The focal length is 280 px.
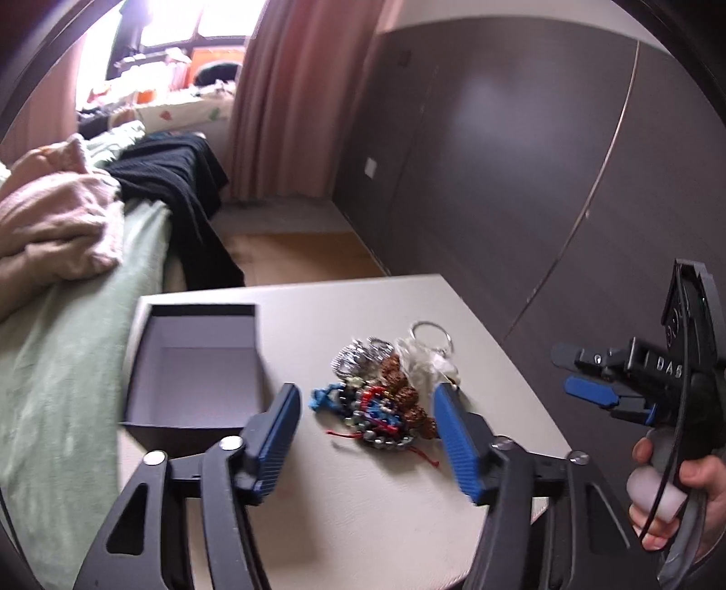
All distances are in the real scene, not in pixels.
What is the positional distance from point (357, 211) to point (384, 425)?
133.9 cm

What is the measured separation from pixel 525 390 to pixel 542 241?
452 mm

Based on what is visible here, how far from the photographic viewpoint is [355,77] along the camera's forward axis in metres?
1.096

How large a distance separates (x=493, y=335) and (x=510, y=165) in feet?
1.584

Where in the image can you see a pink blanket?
[55,218]

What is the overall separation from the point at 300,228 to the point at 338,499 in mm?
1342

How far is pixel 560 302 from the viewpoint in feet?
1.789

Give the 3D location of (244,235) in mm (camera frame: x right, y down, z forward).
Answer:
(-572, -379, 1203)

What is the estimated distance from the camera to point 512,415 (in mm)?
268

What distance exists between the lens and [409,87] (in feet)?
2.888

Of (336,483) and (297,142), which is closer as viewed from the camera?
(336,483)

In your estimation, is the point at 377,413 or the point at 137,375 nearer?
the point at 137,375

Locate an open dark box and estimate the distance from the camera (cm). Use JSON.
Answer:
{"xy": [195, 372], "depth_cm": 21.5}

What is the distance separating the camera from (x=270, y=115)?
1.090 meters

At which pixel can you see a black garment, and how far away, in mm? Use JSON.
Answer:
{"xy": [182, 182], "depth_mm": 528}

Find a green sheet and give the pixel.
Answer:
(68, 363)

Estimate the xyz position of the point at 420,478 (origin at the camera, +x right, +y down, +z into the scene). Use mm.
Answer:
(46, 136, 203)

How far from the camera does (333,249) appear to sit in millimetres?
1270

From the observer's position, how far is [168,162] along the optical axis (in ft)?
1.850

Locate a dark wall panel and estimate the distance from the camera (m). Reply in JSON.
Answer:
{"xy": [499, 159], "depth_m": 0.629}

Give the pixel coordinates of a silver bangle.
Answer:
[427, 323]

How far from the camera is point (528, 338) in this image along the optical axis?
63.6 centimetres

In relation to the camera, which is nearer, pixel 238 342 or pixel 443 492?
pixel 443 492
